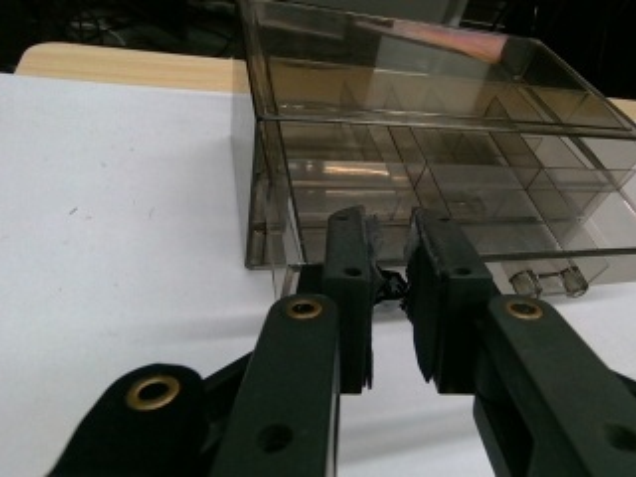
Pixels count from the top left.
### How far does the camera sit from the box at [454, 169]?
Roughly 0.226 metres

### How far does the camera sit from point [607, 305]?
Roughly 0.280 metres

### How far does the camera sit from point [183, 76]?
Roughly 0.419 metres

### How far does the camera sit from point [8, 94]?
Roughly 0.328 metres

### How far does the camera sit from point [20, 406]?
Roughly 0.193 metres

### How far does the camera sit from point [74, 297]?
Roughly 0.230 metres

